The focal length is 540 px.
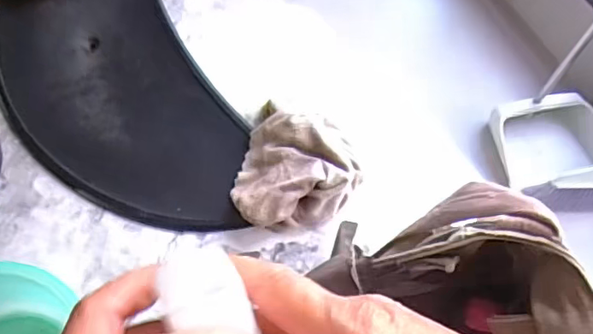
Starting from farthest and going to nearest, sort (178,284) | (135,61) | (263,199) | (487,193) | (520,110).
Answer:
1. (520,110)
2. (135,61)
3. (263,199)
4. (487,193)
5. (178,284)

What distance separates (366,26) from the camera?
1535mm

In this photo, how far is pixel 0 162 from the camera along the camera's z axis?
0.67 m

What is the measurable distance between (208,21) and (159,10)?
7.1cm

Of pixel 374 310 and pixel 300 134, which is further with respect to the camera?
pixel 300 134

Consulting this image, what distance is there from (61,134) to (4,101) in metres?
0.10

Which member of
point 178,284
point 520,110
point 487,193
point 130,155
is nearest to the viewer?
point 178,284

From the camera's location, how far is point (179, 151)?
2.109ft

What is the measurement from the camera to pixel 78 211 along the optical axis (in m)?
0.64

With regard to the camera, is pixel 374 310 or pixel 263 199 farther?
pixel 263 199

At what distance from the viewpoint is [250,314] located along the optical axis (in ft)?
0.73

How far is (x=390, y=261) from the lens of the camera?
1.173 feet

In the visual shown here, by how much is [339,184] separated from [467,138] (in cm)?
110.9

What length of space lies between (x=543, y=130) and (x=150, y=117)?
1.08 m

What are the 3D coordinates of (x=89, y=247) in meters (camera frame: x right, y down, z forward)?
(-0.236, 0.092, 0.613)

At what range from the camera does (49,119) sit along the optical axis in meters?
0.69

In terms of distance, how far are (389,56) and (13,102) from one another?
1099mm

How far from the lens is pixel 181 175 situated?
63.1 centimetres

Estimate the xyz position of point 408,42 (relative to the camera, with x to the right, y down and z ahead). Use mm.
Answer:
(322, -359, 1557)

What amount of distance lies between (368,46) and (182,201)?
1.08 meters

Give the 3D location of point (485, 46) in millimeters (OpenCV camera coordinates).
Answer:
(536, -340, 1525)

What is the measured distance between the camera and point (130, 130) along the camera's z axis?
673mm

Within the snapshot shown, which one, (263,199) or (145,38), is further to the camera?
(145,38)
